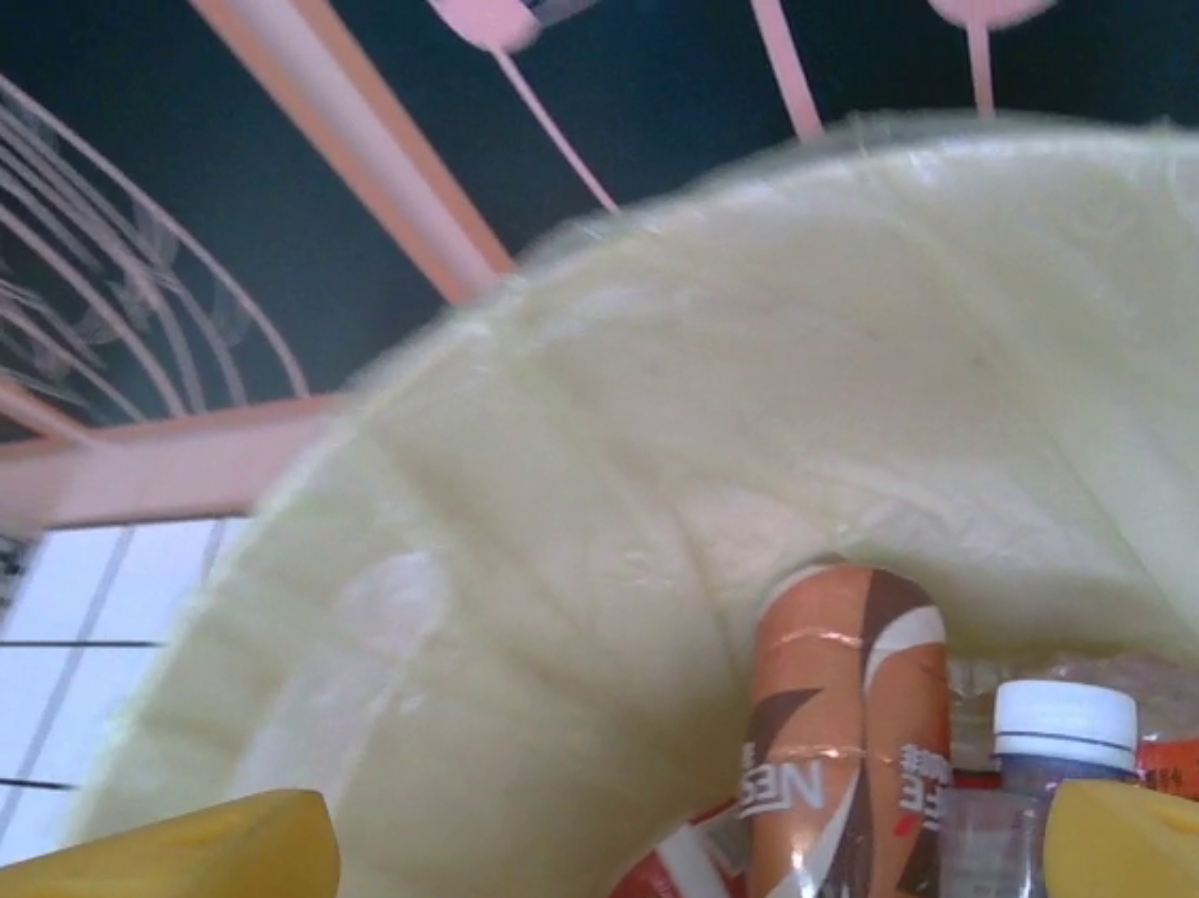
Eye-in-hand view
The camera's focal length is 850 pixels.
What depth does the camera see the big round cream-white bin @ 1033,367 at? Maybe 17.3 centimetres.
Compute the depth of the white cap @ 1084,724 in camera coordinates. It's roughly 19.6 centimetres from the lens.
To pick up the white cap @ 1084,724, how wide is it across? It measures about 1.8 centimetres.
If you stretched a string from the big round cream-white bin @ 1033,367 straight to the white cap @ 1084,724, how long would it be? It's about 8.6 centimetres.
